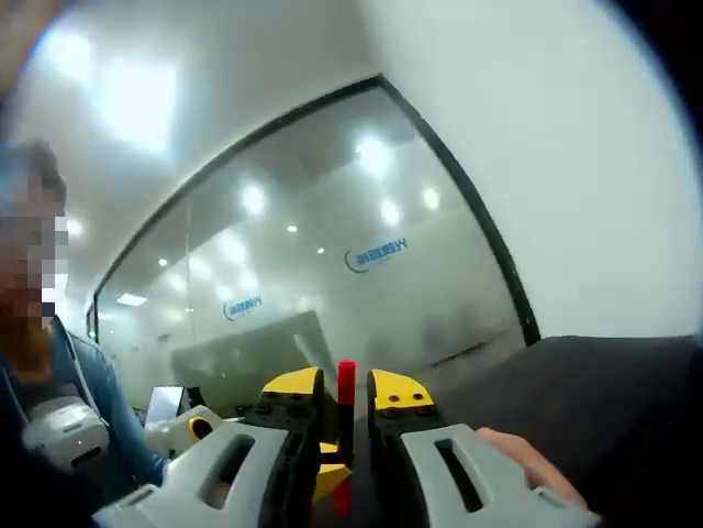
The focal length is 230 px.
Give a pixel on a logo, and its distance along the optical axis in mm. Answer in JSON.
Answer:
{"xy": [372, 255], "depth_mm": 884}

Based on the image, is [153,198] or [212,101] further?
[153,198]

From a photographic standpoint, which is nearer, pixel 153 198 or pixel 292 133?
pixel 292 133

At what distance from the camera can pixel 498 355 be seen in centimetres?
67.1

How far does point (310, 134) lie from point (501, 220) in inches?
41.15

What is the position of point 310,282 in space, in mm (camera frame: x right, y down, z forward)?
(-156, 78, 932)

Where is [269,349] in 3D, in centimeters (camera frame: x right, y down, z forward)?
(-33.9, 37.0, 90.9)

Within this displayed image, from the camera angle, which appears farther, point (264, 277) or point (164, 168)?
point (164, 168)

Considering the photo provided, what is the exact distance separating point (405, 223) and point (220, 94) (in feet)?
4.200

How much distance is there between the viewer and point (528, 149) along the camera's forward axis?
38.2cm

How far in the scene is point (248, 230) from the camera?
1.084 m

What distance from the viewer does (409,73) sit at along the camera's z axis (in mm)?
769

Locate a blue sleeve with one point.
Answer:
[121,427]

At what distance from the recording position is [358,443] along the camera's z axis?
0.426 meters

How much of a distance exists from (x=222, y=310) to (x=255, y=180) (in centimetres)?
71.5

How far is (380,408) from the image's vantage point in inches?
2.79

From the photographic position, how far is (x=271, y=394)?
0.078 meters

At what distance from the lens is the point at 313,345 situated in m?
0.871

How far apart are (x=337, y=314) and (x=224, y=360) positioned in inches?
25.17
